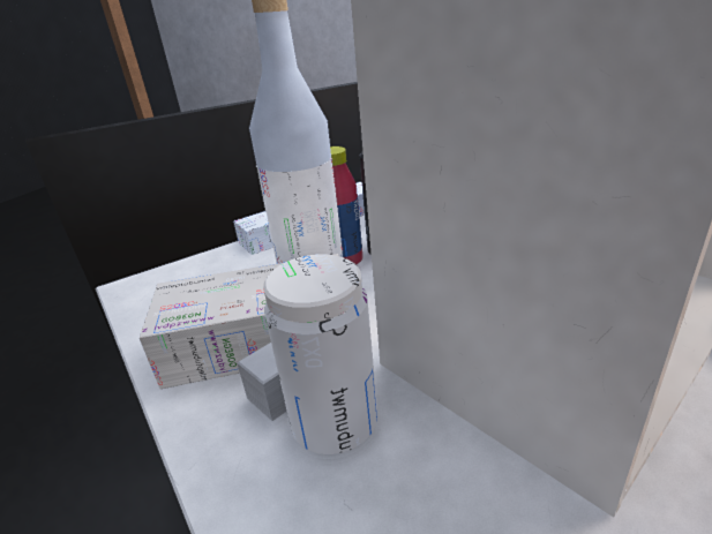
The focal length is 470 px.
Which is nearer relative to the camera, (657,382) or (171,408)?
(657,382)

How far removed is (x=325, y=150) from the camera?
46.7cm

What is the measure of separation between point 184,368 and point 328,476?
0.169m

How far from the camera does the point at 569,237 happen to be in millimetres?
234

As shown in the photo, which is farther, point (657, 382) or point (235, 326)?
point (235, 326)

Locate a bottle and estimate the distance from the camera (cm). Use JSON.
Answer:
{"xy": [291, 143], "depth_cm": 44.2}

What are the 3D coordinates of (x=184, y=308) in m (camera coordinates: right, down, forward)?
(-0.153, 0.037, 0.431)

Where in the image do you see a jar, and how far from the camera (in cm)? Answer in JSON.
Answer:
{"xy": [323, 351], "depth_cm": 29.5}

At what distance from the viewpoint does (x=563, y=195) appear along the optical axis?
227 millimetres

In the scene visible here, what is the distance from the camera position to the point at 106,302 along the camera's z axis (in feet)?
1.854

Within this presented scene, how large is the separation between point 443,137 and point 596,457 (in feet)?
0.706

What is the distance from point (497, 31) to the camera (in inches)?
8.68

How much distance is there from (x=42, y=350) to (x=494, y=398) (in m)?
1.659

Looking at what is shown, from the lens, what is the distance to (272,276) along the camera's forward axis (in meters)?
0.312

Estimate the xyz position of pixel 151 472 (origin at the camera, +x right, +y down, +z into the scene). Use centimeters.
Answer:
(-46.8, 47.3, 111.6)

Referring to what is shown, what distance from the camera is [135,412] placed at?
128.6 centimetres

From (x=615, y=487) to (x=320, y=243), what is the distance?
0.338 meters

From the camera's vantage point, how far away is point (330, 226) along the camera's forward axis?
501 mm
